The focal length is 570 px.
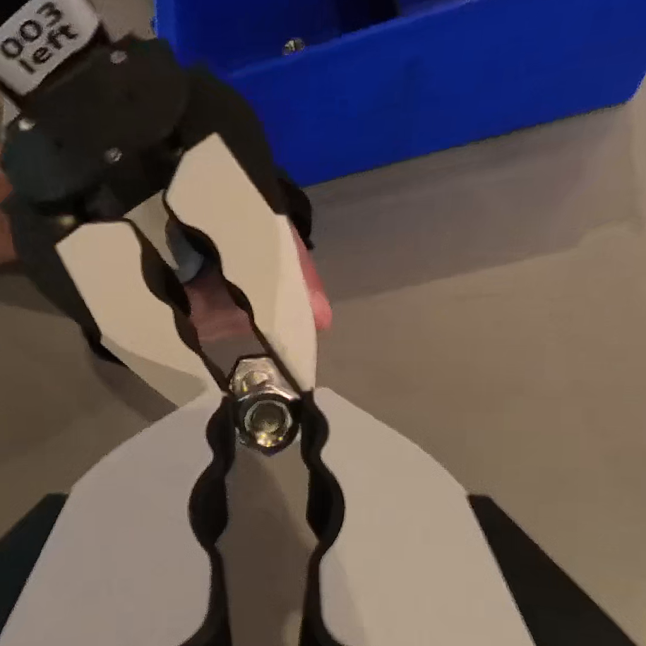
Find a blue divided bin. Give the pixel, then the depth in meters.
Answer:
(436, 80), 0.345 meters

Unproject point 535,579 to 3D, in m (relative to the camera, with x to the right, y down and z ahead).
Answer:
(0.029, 0.036, 0.076)

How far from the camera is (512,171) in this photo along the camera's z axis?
0.386m

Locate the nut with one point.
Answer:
[251,374]

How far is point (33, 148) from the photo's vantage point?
0.211 m

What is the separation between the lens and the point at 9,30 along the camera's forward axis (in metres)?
0.197

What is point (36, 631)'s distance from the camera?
61mm

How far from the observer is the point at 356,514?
0.087 m

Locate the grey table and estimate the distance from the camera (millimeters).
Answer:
(546, 351), 324 millimeters

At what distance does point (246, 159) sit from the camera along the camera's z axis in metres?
0.197

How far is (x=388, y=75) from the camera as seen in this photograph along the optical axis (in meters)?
0.334

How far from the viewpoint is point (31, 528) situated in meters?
0.078
